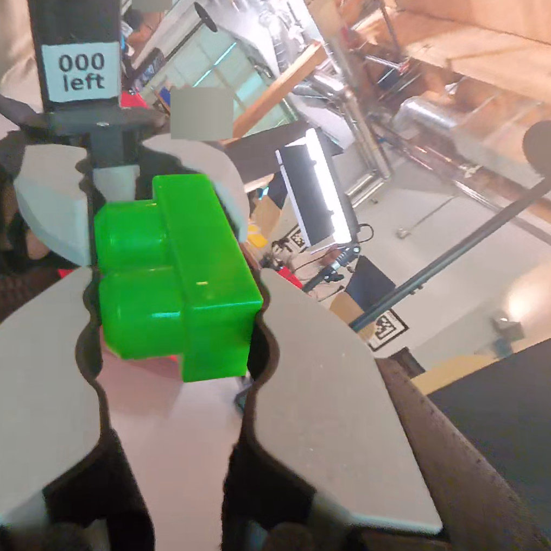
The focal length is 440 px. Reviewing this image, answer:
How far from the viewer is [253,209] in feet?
12.10

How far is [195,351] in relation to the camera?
113mm

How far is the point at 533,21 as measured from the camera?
163.30 inches

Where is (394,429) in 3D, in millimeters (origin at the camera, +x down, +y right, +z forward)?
(28, 19, 82)

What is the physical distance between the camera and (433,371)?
2.602 ft

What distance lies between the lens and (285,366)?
91 mm

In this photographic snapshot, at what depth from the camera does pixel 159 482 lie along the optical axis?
42.1 cm

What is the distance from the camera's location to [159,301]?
4.19 inches

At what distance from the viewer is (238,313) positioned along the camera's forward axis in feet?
0.36

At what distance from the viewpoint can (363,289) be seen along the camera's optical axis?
96.93 inches
